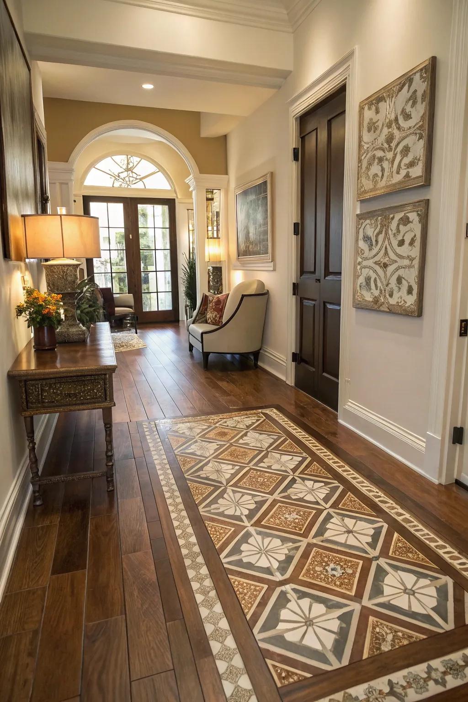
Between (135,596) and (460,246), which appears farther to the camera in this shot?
(460,246)

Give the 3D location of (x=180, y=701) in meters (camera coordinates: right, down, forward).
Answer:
(-0.15, 0.97, 1.23)

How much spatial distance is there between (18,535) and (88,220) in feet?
5.57

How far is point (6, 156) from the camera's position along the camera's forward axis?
214 cm

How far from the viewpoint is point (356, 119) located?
2918 millimetres

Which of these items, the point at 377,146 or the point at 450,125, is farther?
the point at 377,146

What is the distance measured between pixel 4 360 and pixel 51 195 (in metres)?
4.10

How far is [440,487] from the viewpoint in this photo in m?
2.37

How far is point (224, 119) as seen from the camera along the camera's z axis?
18.1ft

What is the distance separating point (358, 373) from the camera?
10.2ft

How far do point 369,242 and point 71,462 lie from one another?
7.59ft

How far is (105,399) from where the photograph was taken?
227cm

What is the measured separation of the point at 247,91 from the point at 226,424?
3.32 metres

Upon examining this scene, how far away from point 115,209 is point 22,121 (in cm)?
598

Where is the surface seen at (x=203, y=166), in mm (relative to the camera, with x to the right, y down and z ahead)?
(-420, -2554, 6191)

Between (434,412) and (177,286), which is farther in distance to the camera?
(177,286)

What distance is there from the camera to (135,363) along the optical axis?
5.41m

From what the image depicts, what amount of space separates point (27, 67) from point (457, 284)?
3.16 m

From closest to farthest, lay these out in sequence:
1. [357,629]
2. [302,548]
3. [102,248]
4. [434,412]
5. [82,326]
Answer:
[357,629] → [302,548] → [434,412] → [82,326] → [102,248]

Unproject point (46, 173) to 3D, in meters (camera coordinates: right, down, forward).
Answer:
(-1.86, -1.76, 4.45)

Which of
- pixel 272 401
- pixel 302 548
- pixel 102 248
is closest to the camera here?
pixel 302 548

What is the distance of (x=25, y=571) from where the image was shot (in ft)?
5.82

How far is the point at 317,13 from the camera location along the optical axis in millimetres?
3385
